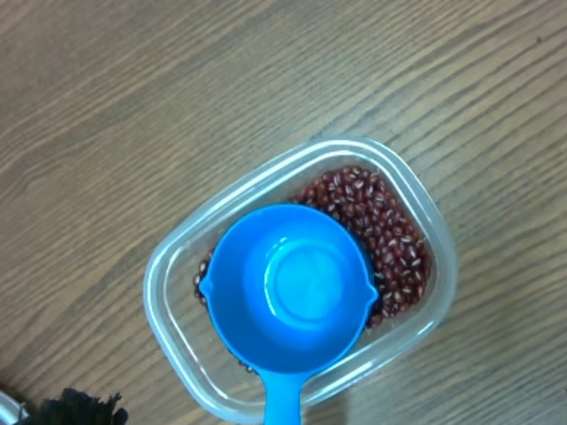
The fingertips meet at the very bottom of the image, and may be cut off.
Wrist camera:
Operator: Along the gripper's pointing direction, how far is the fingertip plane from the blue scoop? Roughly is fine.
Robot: 16 centimetres
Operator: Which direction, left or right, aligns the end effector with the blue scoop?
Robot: left
